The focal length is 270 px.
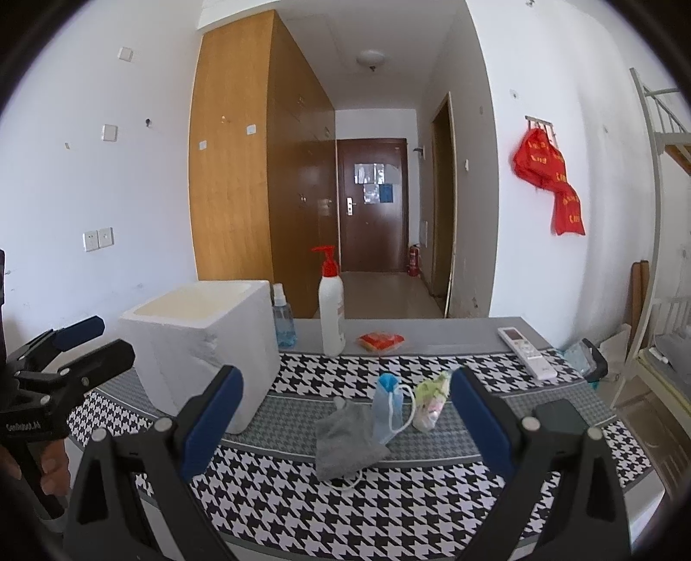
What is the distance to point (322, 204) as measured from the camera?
2.829 meters

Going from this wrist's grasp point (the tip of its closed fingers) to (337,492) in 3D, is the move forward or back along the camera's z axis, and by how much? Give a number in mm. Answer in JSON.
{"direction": "forward", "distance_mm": 89}

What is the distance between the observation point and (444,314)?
2.442 meters

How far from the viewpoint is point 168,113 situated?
41.31 inches

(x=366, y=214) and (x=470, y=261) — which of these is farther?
(x=366, y=214)

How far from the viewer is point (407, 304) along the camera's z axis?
2.771 meters

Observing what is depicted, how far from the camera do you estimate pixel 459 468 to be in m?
0.230

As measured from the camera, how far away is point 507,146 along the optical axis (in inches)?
40.94

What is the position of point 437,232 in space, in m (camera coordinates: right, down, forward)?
(0.979, -0.663, 2.676)

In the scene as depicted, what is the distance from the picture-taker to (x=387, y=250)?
3.913 metres

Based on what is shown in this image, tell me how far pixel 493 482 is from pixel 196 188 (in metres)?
1.887

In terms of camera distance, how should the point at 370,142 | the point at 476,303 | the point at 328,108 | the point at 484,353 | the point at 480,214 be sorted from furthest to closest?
the point at 370,142 > the point at 328,108 > the point at 476,303 > the point at 480,214 > the point at 484,353

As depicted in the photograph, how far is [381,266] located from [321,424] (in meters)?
3.815

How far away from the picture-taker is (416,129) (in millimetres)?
3268

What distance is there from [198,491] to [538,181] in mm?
1641

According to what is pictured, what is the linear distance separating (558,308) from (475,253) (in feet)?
2.219

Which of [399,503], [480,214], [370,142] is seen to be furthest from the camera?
[370,142]

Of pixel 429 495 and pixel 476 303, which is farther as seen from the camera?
pixel 476 303

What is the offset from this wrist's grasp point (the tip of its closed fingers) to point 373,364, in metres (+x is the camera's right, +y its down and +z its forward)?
(0.047, 0.087, 0.322)

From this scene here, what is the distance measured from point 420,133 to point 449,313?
2587 millimetres

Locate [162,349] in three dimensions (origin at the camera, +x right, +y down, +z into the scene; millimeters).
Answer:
(-220, 67, 257)

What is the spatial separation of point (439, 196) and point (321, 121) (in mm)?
1580

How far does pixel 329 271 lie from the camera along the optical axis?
0.453m

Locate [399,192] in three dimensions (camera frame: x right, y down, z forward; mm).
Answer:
(777, -1489, 3620)

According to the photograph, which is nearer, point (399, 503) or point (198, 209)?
point (399, 503)

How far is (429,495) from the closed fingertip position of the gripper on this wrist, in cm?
20.4

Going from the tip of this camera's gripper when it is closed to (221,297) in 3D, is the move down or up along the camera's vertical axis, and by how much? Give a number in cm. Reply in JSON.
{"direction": "up", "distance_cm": 3.1}
